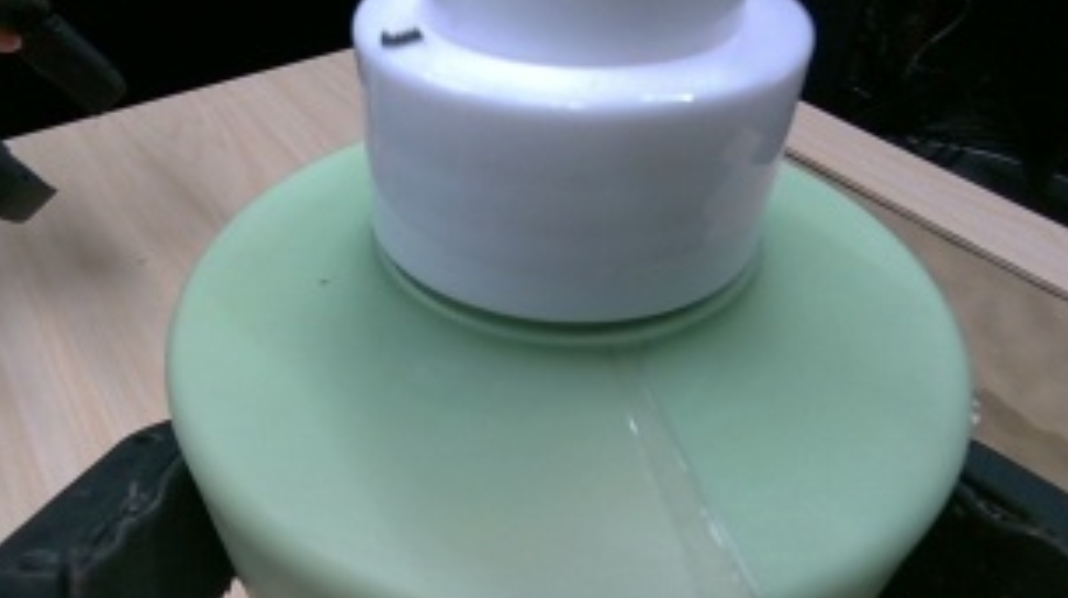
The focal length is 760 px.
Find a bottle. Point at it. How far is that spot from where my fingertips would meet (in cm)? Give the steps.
Where the fingertips would meet: at (534, 467), depth ~ 11.2 cm
Bottle: at (572, 382), depth ~ 6.3 cm
Ahead = object depth - fingertip depth = 6.3 - 11.2 = -4.9 cm
Right of the fingertips ~ -0.1 cm
Down from the fingertips ~ -1.1 cm
Total distance = sqrt(ahead**2 + right**2 + down**2) = sqrt((-4.9)**2 + (-0.1)**2 + (-1.1)**2) = 5.0 cm
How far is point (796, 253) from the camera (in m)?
0.076
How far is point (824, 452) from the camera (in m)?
0.062
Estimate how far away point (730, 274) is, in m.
0.065
